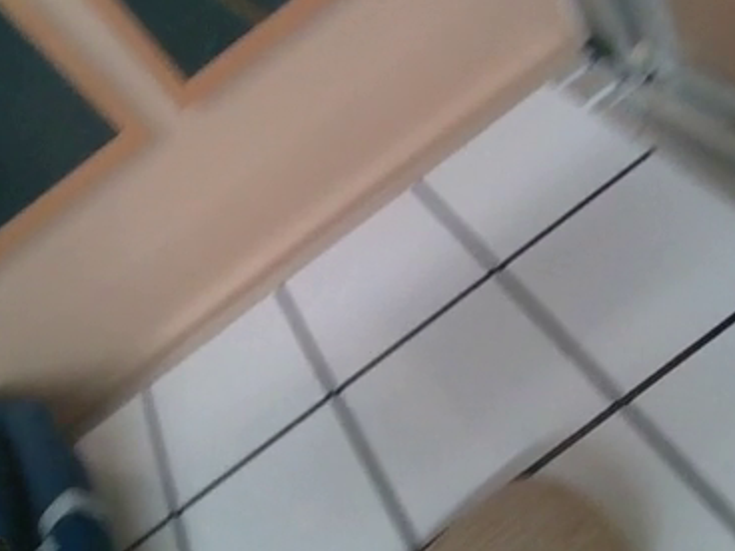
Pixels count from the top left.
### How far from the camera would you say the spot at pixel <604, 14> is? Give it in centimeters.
46.0 cm.

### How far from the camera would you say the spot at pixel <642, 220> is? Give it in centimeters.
35.7 cm.

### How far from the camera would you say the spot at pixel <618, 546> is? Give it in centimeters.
24.3 cm.

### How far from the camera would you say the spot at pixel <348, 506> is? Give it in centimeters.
34.1 cm.

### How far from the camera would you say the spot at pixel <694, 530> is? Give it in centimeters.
26.4 cm.

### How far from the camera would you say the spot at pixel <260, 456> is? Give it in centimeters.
38.6 cm.

